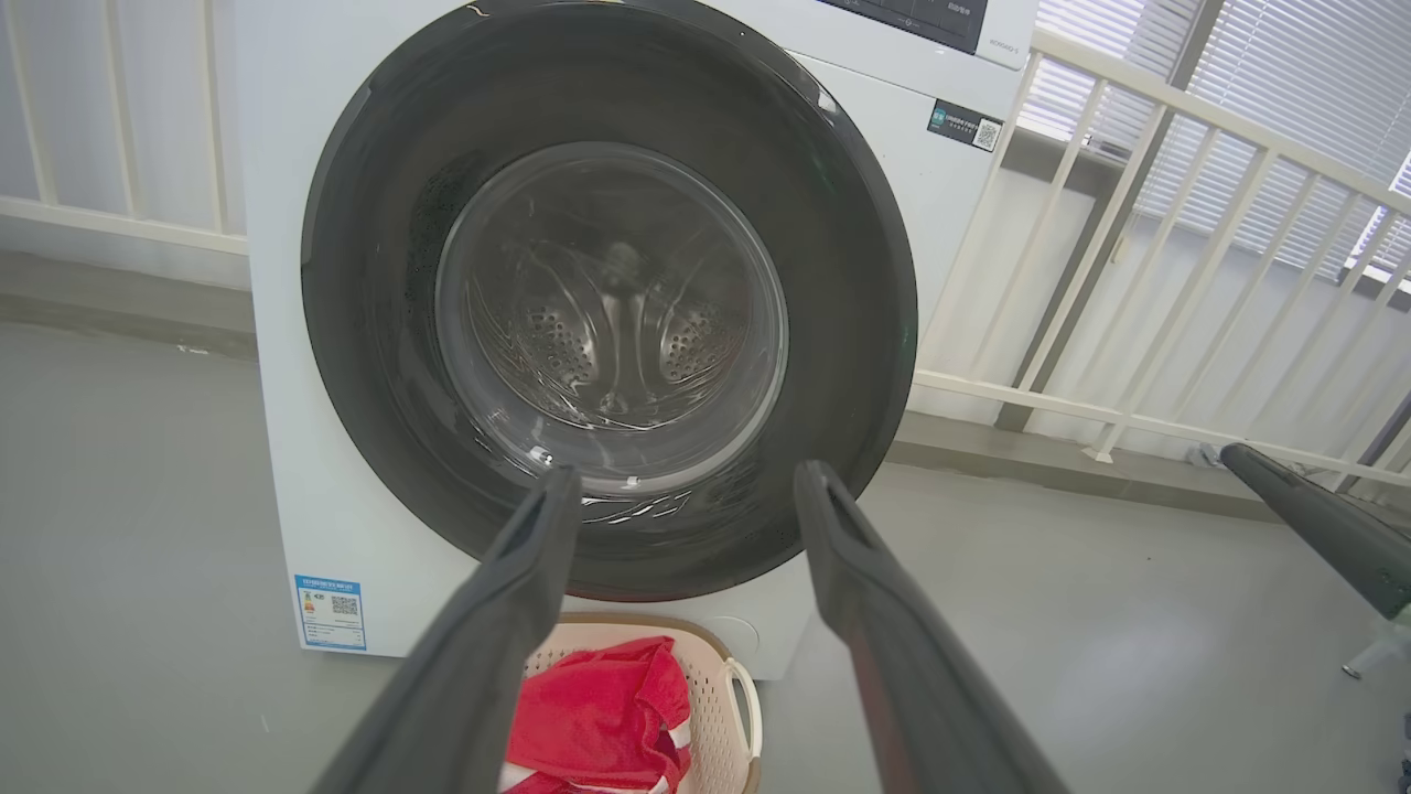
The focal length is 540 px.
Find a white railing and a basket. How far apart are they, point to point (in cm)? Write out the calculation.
White railing: at (1115, 411), depth ≈ 161.8 cm
Basket: at (595, 626), depth ≈ 58.4 cm
Difference in the image plane ≈ 138.4 cm
Depth difference = 161.8 - 58.4 = 103.4 cm
Distance = sqrt(difference in the image plane^2 + depth difference^2) = sqrt(138.4^2 + 103.4^2) = 172.8 cm
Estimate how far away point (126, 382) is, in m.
1.02
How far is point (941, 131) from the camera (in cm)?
44.6
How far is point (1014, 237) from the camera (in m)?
1.45
